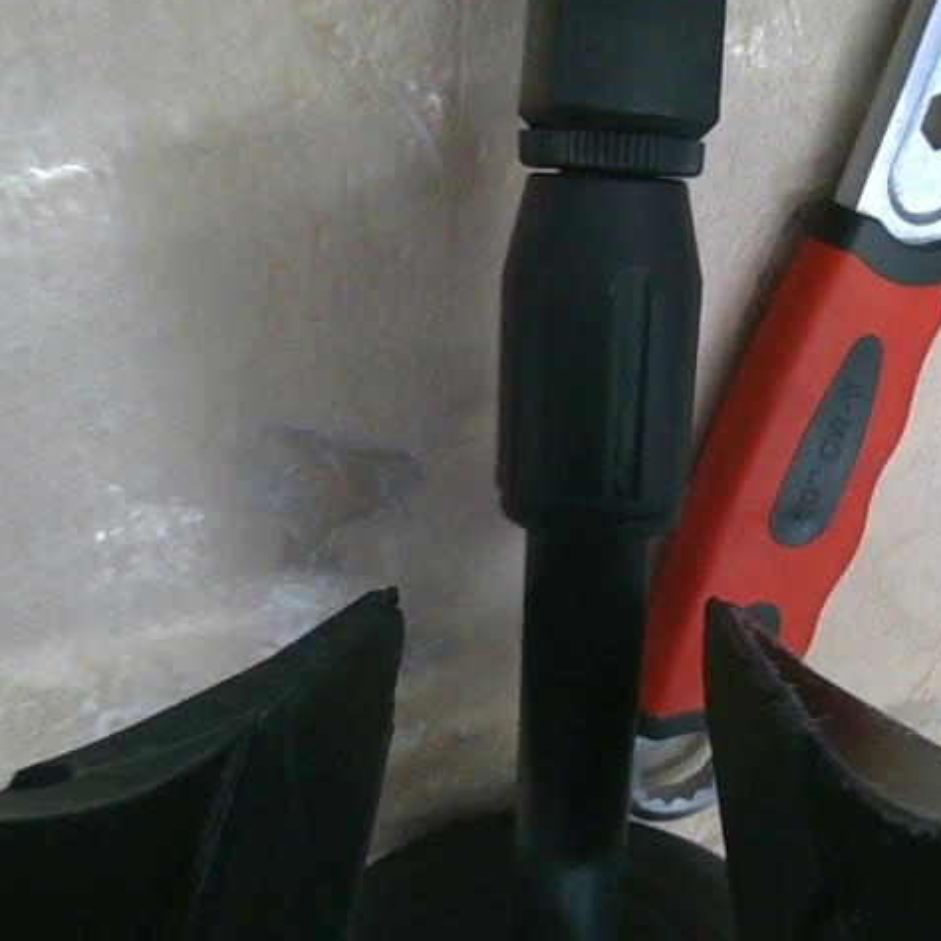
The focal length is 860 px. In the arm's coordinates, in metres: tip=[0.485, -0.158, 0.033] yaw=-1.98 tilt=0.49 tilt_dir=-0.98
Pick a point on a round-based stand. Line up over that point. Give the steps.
Round-based stand: pixel (435, 890)
Going straight down, the gripper lands at: (552, 612)
Gap right in the picture ~ -0.025 m
Gap up in the picture ~ -0.065 m
Picture right, in the arm's axes = (cos(yaw), sin(yaw)) = (cos(-1.98), sin(-1.98)) = (-0.398, -0.917)
Picture up, in the arm's axes = (-sin(yaw), cos(yaw)) = (0.917, -0.398)
Move = gap right * picture right + gap up * picture up = -0.025 * (-0.398, -0.917) + (-0.065) * (0.917, -0.398) = (-0.050, 0.049) m
Target = tip + move = (0.485, -0.158) + (-0.050, 0.049) = (0.435, -0.109) m
Length of the move = sqrt((-0.050)**2 + 0.049**2) = 0.070 m
Already lined up (within 0.02 m)? 0.070 >= 0.02, so no
